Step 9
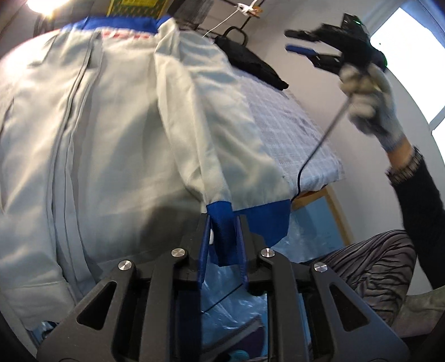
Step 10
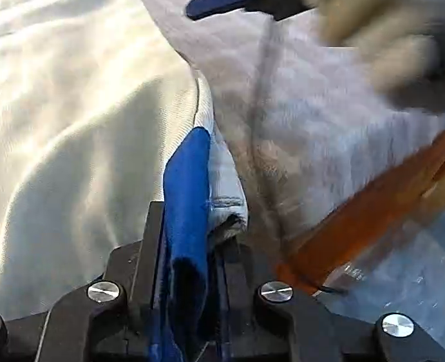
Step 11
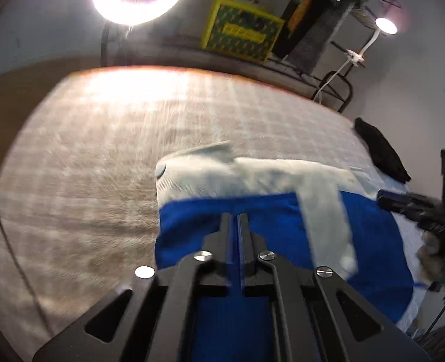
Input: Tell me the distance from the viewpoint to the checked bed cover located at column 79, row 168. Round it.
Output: 7 in
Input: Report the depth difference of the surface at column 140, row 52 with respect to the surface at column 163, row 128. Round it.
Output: 18 in
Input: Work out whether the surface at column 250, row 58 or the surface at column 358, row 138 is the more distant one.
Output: the surface at column 250, row 58
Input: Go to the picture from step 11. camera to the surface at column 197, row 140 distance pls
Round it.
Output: 10 in
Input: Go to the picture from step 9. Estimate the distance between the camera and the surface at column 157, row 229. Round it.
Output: 6 in
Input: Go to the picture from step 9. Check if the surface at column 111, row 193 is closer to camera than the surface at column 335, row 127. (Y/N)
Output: Y
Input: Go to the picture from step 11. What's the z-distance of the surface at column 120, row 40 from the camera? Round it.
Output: 24 in
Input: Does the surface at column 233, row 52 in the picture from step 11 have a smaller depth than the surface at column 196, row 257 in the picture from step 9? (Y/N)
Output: N
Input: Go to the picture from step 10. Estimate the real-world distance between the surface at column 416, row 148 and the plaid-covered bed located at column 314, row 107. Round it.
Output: 4 in
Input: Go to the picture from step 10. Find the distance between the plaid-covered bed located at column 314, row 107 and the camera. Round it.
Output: 11 in
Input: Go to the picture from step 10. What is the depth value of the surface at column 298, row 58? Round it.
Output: 13 in
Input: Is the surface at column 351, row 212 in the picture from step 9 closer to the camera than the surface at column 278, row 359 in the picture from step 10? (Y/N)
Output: N
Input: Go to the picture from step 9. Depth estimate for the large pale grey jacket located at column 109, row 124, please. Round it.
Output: 7 in
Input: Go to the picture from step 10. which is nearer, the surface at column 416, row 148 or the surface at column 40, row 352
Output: the surface at column 40, row 352
